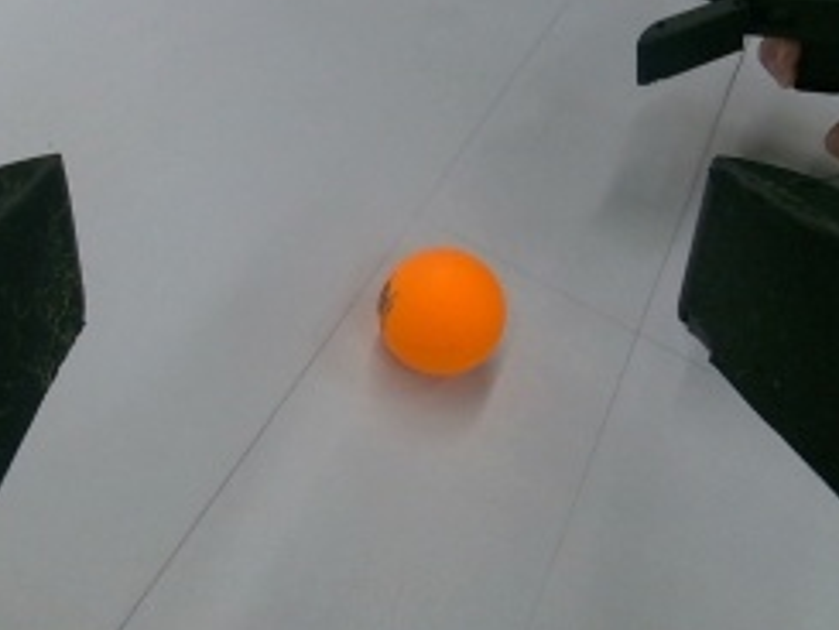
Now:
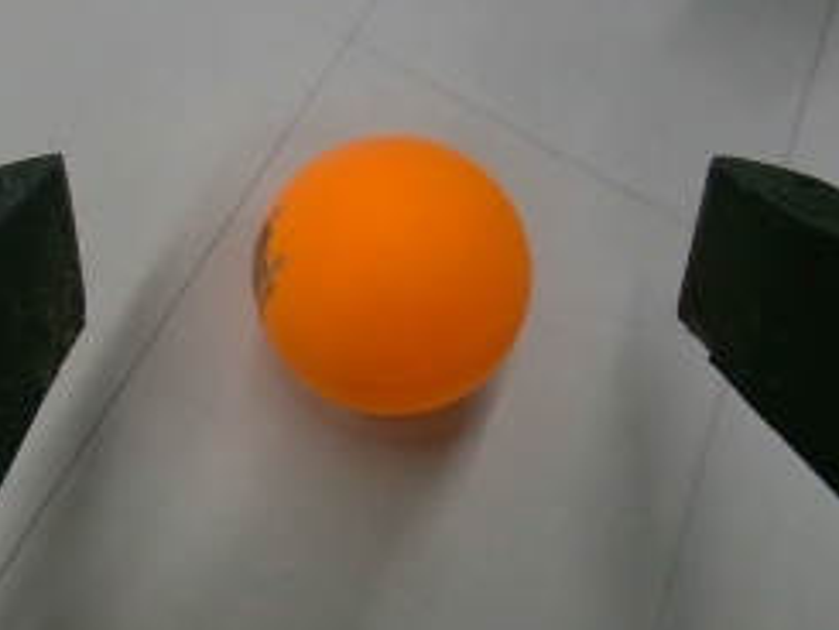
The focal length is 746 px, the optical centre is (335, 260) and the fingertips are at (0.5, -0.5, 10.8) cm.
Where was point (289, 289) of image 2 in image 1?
[400, 306]
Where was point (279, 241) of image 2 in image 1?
[396, 285]
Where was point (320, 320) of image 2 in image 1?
[412, 316]
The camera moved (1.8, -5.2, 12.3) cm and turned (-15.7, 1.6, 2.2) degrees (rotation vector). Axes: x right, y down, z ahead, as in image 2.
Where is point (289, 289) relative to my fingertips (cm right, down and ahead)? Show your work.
Same point in image 1: (400, 306)
Lens distortion: small
Corrected for the turn = (400, 306) rotated by (15.7, -1.6, -2.2) degrees = (378, 97)
Parallax in y = 97 - 289 = -192 px
Pixels from centre = 97 - 260 = -163 px
Depth = (focal length * move down - pixels from centre * move ahead) / parallax = (746 * (-5.2) - (-163) * 12.3) / (-192) = (-3879.2 - (-2004.9)) / (-192) = -1874.3 / (-192) = 9.8 cm
Right of the camera = (x - centre x) * depth / focal length = (289 - 335) * 9.8 / 746 = -0.6 cm
Down from the camera = (y - centre y) * depth / focal length = (289 - 260) * 9.8 / 746 = 0.4 cm
From the fingertips = (right, down, depth) - fingertips = (-0.6, 0.4, 9.8) - (0.5, -0.5, 10.8) = (-1.1, 0.9, -1.0) cm
Between the fingers? yes
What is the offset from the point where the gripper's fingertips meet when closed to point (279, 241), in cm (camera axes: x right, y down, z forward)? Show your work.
Same point in image 1: (396, 285)
Lens distortion: small
Corrected for the turn = (396, 285) rotated by (15.7, -1.6, -2.2) degrees = (373, 75)
Parallax in y = 75 - 241 = -166 px
Pixels from centre = 75 - 260 = -185 px
Depth = (focal length * move down - pixels from centre * move ahead) / parallax = (746 * (-5.2) - (-185) * 12.3) / (-166) = (-3879.2 - (-2275.5)) / (-166) = -1603.7 / (-166) = 9.7 cm
Right of the camera = (x - centre x) * depth / focal length = (279 - 335) * 9.7 / 746 = -0.7 cm
Down from the camera = (y - centre y) * depth / focal length = (241 - 260) * 9.7 / 746 = -0.2 cm
From the fingertips = (right, down, depth) - fingertips = (-0.7, -0.2, 9.7) - (0.5, -0.5, 10.8) = (-1.2, 0.3, -1.1) cm
Between the fingers? yes
